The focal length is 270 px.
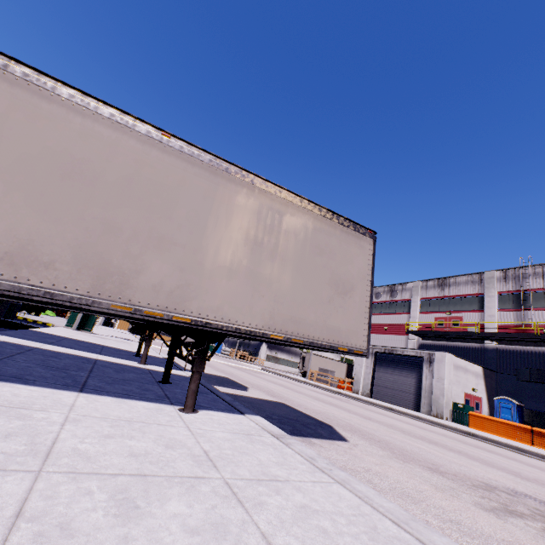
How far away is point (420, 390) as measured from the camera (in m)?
22.5

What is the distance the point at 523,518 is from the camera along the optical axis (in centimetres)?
394

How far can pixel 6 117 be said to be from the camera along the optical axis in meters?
3.31

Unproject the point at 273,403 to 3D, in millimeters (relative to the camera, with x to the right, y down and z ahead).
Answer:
(42, 4310, 8984)

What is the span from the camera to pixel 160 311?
3814 millimetres

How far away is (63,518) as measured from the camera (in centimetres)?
136

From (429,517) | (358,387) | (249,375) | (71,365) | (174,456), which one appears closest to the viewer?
(174,456)

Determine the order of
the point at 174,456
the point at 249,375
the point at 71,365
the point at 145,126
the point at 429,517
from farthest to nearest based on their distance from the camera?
the point at 249,375, the point at 71,365, the point at 145,126, the point at 429,517, the point at 174,456

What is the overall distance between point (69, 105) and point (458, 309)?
116 feet

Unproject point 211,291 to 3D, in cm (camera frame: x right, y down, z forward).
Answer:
(-94, 30, 423)

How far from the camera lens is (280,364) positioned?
62.3 meters

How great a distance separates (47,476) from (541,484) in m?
10.2

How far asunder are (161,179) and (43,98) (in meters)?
1.65

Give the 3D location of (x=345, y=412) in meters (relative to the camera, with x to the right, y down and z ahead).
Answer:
(3.07, 5.90, 11.48)

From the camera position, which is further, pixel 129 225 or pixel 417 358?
pixel 417 358

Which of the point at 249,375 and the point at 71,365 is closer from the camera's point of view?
the point at 71,365

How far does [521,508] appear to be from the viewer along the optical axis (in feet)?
14.3

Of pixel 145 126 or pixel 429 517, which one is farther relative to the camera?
pixel 145 126

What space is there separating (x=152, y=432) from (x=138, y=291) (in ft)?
5.76

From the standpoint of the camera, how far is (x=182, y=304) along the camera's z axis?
157 inches

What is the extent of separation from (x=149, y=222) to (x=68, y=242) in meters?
1.00

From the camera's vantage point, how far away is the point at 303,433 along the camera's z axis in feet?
18.7

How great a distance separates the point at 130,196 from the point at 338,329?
14.0ft
